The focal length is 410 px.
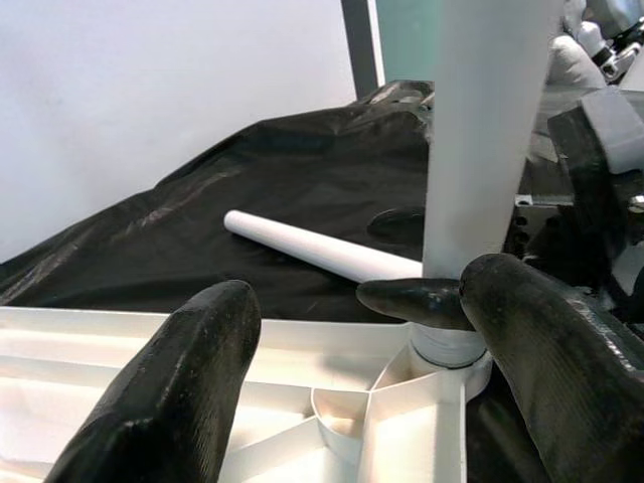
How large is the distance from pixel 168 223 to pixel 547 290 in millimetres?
468

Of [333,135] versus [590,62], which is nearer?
[333,135]

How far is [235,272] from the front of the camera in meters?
0.390

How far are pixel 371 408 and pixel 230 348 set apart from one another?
0.162 m

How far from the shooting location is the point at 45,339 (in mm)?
328

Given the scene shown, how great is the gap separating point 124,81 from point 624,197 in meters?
0.583

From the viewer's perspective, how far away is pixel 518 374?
0.081 m

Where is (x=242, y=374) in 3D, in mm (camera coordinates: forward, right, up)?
(90, -19, -29)

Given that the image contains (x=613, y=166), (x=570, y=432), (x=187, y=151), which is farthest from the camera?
(x=187, y=151)

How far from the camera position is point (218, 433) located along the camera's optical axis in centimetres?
7.4

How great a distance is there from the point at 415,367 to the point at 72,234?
1.341 feet

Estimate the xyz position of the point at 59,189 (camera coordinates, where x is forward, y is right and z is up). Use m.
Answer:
(0.520, -0.342, 0.071)

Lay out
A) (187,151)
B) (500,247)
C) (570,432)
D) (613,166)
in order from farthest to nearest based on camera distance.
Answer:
(187,151) > (500,247) > (613,166) > (570,432)

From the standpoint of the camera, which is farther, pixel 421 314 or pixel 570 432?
pixel 421 314

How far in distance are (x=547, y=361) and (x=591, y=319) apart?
10 mm

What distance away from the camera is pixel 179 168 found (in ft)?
1.842

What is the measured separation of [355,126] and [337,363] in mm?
406

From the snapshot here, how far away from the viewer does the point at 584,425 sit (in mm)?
62

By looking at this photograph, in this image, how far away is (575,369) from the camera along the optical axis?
0.208 ft

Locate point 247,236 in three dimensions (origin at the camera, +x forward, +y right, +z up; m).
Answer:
(0.433, -0.084, 0.008)

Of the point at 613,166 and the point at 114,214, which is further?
the point at 114,214

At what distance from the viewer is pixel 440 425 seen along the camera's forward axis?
0.701ft

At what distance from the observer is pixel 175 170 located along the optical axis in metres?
0.615
